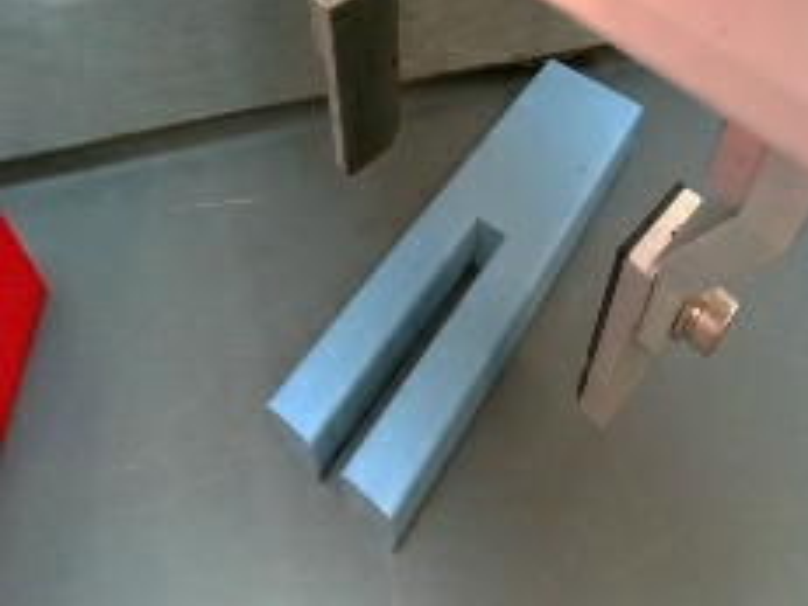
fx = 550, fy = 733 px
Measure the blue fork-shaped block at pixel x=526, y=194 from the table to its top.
1.5 cm.

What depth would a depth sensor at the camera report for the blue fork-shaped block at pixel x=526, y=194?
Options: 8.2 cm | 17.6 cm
17.6 cm

